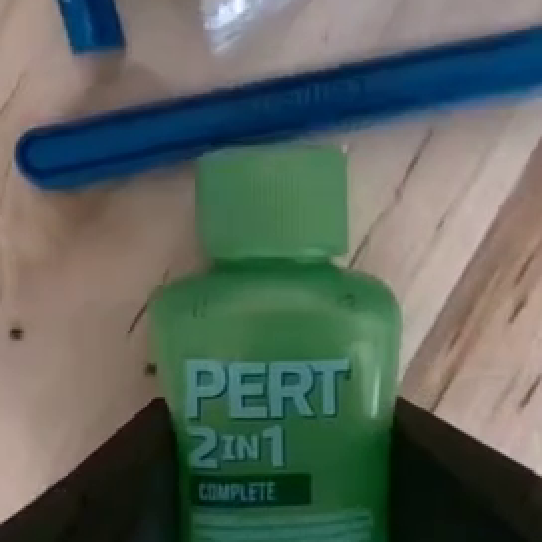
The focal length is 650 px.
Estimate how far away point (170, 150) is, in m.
0.10
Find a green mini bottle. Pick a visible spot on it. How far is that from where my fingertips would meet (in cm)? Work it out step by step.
Where the fingertips would meet: at (287, 417), depth ≈ 10.9 cm
Green mini bottle: at (275, 327), depth ≈ 8.7 cm
Forward = object depth - fingertip depth = 8.7 - 10.9 = -2.2 cm
Right of the fingertips ≈ -0.4 cm
Down from the fingertips ≈ -1.6 cm
Straight-line distance = sqrt(forward^2 + right^2 + down^2) = sqrt((-2.2)^2 + (-0.4)^2 + (-1.6)^2) = 2.7 cm
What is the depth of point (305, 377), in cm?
8.8
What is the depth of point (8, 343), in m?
0.11
